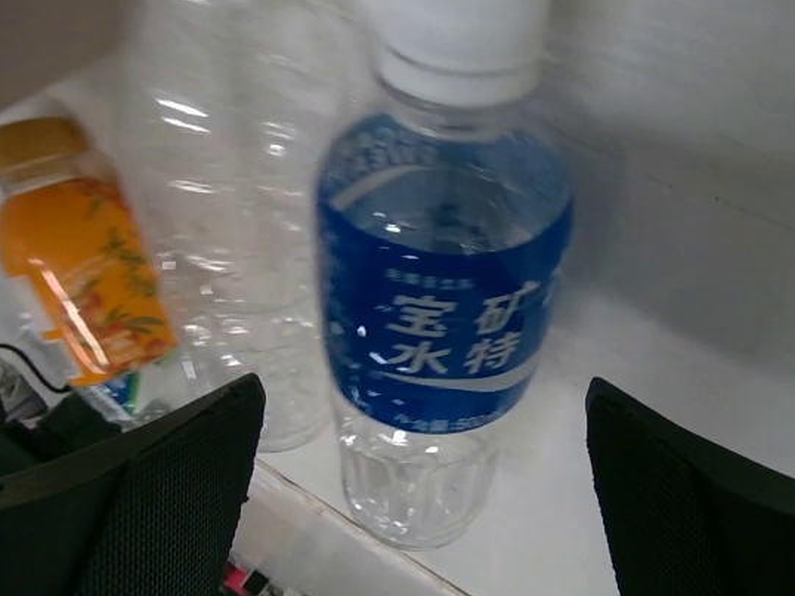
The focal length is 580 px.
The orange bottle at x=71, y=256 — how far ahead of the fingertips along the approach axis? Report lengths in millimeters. The fingertips would come level with the orange bottle at x=71, y=256 after a forward move of 99 millimeters.
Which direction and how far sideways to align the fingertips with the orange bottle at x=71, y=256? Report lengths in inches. The left/right displacement of the orange bottle at x=71, y=256 relative to the tool tip is 6.3 inches to the left.
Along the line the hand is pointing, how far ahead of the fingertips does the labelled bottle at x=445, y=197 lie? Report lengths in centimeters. For the fingertips to be even with the labelled bottle at x=445, y=197, the arm must advance 1.3 centimeters.
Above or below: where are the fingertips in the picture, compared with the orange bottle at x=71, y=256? In the picture, the fingertips are below the orange bottle at x=71, y=256.
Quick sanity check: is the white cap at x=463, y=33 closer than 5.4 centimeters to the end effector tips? nope
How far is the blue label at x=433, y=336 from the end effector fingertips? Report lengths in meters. Distance from the claw tips to the blue label at x=433, y=336 is estimated at 0.024 meters.
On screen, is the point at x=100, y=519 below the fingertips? Yep.
